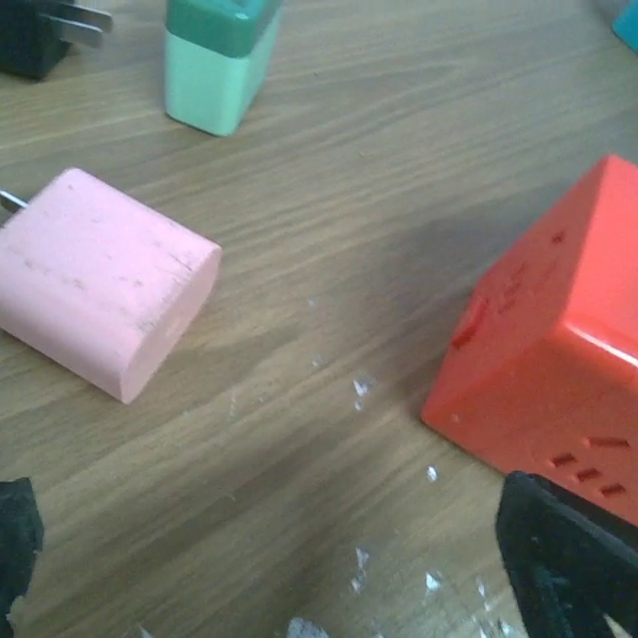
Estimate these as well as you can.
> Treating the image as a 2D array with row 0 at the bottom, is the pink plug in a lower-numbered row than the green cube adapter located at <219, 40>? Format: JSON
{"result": "yes"}
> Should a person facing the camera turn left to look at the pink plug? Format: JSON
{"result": "no"}
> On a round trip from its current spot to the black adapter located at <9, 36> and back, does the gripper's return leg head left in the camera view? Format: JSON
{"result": "no"}
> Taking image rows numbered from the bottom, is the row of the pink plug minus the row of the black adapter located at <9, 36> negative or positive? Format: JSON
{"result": "negative"}
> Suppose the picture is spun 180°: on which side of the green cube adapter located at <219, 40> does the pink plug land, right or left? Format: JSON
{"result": "right"}
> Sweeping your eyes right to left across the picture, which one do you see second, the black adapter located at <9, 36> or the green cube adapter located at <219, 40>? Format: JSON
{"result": "the black adapter"}
